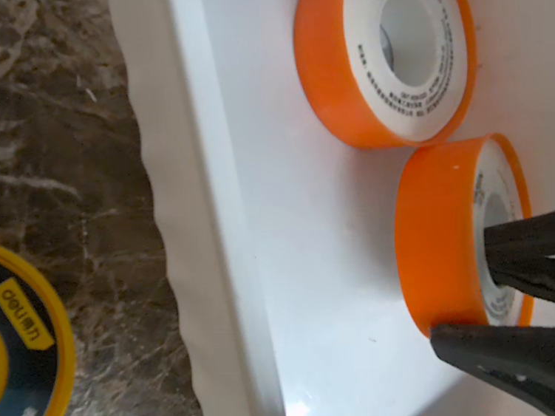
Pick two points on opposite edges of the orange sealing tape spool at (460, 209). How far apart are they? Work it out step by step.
Physical size ~ 5.5 cm
Endpoints: (453, 143), (473, 323)
Size in the image = sqrt((473 - 453)**2 + (323 - 143)**2) = 181 px
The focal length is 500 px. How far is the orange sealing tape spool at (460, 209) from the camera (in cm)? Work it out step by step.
Distance = focal length * physical size / size in the image = 500 * 5.5 / 181 = 15.2 cm
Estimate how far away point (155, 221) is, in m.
0.143
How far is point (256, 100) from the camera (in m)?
0.162
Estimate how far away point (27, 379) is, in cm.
11.1
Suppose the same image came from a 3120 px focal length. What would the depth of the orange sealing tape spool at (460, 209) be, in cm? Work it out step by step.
Distance = focal length * physical size / size in the image = 3120 * 5.5 / 181 = 94.8 cm
